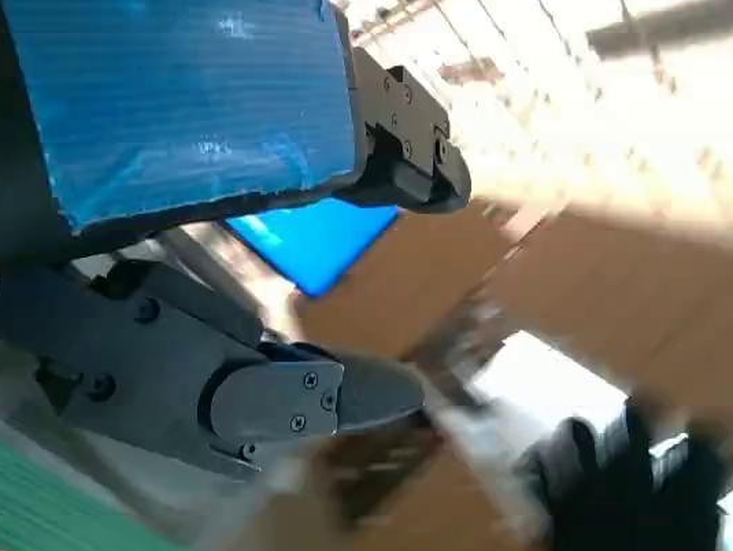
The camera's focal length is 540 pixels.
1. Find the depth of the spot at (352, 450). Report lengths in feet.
11.1 feet
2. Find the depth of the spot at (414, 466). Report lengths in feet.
9.4 feet
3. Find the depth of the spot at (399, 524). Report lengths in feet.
8.5 feet
